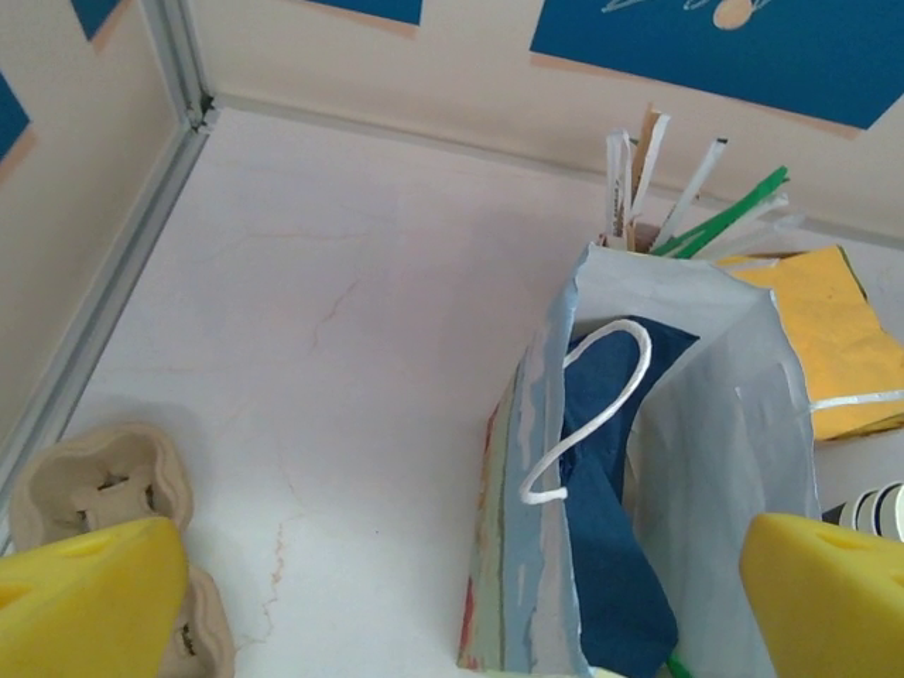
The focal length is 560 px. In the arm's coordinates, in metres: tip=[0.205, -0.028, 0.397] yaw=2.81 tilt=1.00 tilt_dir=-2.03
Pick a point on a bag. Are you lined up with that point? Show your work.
Bag: at (721, 445)
Going straight down, the gripper lands at: (368, 639)
Gap right in the image ≈ 0.199 m
Gap up in the image ≈ 0.096 m
Image right, in the arm's axes = (cos(yaw), sin(yaw)) = (cos(2.81), sin(2.81)) = (-0.946, 0.326)
Image up, in the arm's axes = (-sin(yaw), cos(yaw)) = (-0.326, -0.946)
Move = gap right × image right + gap up × image up = 0.199 × (-0.946, 0.326) + 0.096 × (-0.326, -0.946) = (-0.220, -0.026) m
Target = tip + move = (0.205, -0.028) + (-0.220, -0.026) = (-0.015, -0.054) m
Length of the move = √((-0.220)² + (-0.026)²) = 0.222 m
Lined up (within 0.02 m)? 0.222 ≥ 0.02, so no
